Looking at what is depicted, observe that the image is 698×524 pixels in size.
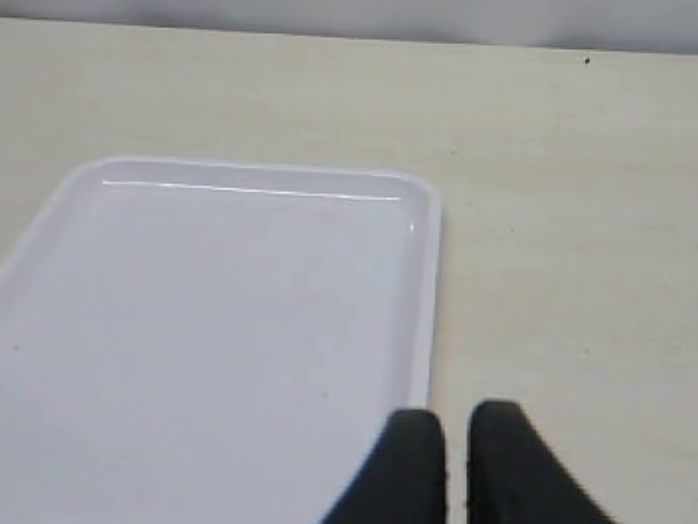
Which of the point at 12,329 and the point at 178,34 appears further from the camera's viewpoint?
the point at 178,34

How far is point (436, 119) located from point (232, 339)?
0.223 meters

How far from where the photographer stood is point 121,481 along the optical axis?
35.4 cm

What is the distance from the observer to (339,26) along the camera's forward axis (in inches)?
26.94

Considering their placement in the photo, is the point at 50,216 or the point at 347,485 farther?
the point at 50,216

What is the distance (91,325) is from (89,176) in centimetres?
11.4

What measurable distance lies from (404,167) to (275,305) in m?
0.137

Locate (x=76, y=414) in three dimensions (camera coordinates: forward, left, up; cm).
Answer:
(38.1, 10.3, -5.8)

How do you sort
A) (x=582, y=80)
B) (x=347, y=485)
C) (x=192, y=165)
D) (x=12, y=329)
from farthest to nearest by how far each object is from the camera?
(x=582, y=80), (x=192, y=165), (x=12, y=329), (x=347, y=485)

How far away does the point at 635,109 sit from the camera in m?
0.585

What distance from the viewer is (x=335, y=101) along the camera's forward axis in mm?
594

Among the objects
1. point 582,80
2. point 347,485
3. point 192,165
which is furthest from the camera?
point 582,80

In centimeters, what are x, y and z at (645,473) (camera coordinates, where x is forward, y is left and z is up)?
(35.2, -10.8, -7.7)

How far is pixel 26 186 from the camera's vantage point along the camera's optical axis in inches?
20.30

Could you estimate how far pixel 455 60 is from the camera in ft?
2.108

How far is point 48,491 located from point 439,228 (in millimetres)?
209

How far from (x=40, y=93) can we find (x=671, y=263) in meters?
0.382

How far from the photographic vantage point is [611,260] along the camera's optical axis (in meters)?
0.459

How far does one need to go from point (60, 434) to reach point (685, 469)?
0.759 ft

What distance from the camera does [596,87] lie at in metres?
0.610

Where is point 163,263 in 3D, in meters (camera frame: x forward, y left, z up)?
(0.457, 0.085, -0.001)

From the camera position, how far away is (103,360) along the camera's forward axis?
40.4 centimetres
